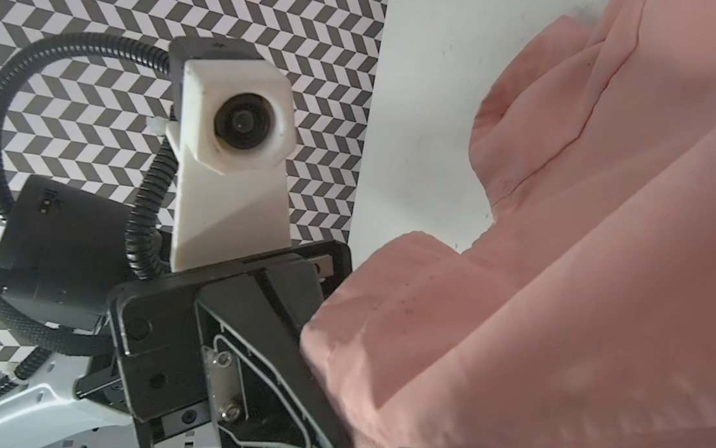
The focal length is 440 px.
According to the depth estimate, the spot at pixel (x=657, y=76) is 8 inches from the camera.
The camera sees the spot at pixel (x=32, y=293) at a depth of 8 inches.
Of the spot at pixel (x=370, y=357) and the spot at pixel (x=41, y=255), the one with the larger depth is the spot at pixel (x=41, y=255).
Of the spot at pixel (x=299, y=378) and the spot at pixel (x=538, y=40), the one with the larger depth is the spot at pixel (x=538, y=40).
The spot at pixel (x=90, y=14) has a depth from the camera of 22 inches.
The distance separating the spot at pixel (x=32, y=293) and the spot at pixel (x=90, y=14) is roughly 20 inches.
